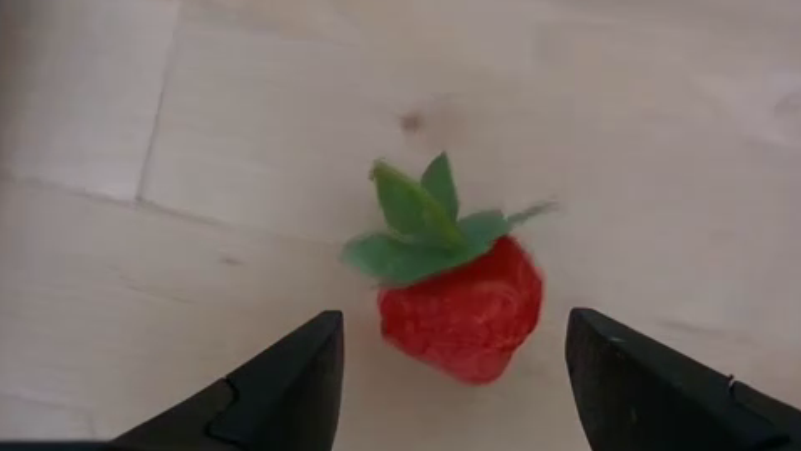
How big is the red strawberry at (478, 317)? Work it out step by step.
Real span ≈ 2.9 cm
Edge pixels: (404, 350), (542, 289)
Apparent span = sqrt((542 - 404)^2 + (350 - 289)^2) = 151 px
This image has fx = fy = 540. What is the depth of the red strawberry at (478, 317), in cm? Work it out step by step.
Depth = focal length * real span / apparent span = 540 * 2.9 / 151 = 10.4 cm
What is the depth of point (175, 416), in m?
0.063
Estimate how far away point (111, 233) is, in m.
0.116
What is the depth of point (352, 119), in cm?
12.0
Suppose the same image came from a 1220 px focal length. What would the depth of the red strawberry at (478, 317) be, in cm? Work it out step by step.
Depth = focal length * real span / apparent span = 1220 * 2.9 / 151 = 23.4 cm
